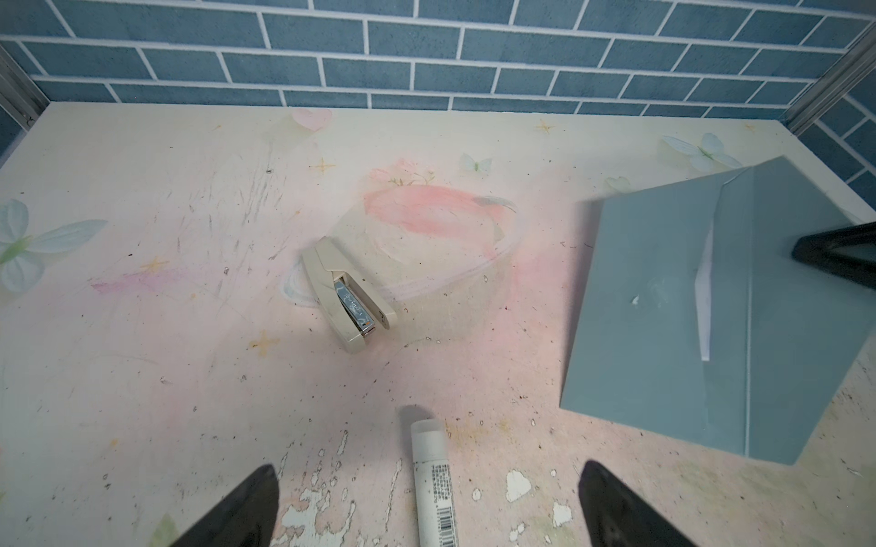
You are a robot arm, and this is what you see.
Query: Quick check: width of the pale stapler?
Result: My estimate is 4.3 cm.
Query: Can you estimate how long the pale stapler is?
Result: It comes to about 9.5 cm.
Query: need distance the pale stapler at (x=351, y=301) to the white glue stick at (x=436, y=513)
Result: The distance is about 16.1 cm.
